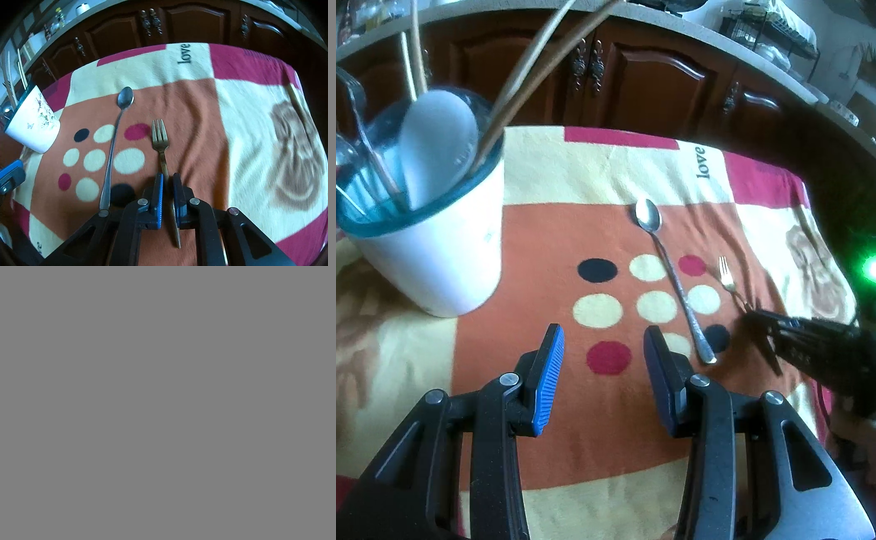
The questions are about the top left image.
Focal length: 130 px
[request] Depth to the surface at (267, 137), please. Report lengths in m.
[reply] around 0.130 metres
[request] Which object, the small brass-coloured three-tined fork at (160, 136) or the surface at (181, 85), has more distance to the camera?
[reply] the surface at (181, 85)
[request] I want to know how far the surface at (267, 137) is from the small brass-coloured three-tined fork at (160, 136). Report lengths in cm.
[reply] around 14.6 centimetres
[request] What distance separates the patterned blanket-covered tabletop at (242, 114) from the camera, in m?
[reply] around 0.152 metres
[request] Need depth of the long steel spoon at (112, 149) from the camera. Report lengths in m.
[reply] around 0.155 metres
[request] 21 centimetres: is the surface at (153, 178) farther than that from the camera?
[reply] nope
